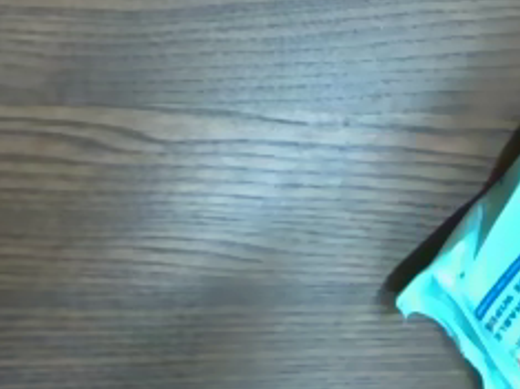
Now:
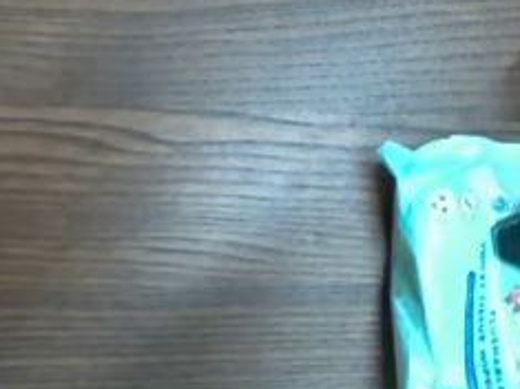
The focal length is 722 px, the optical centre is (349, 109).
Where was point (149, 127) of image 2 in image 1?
[143, 126]
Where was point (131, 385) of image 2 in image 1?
[124, 385]
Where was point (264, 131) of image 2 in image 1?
[258, 130]
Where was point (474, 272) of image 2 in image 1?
moved
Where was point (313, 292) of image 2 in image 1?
[307, 291]
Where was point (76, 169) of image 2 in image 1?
[69, 168]
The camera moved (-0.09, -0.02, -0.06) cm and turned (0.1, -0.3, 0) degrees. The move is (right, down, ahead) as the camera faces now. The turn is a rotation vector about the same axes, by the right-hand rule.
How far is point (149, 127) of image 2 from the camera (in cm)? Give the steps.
In image 1: (143, 126)
Lens distortion: small
Corrected for the turn = (143, 126) rotated by (-0.1, 0.3, 0) degrees = (147, 127)
Disparity in x = 147 - 149 = -2 px, too small to triangulate
Depth by eye ≈ 29.1 cm
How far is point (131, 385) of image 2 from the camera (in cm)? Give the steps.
In image 1: (124, 385)
Lens distortion: small
Corrected for the turn = (124, 385) rotated by (-0.1, 0.3, 0) degrees = (128, 386)
Disparity in x = 128 - 131 = -3 px, too small to triangulate
Depth by eye ≈ 27.9 cm
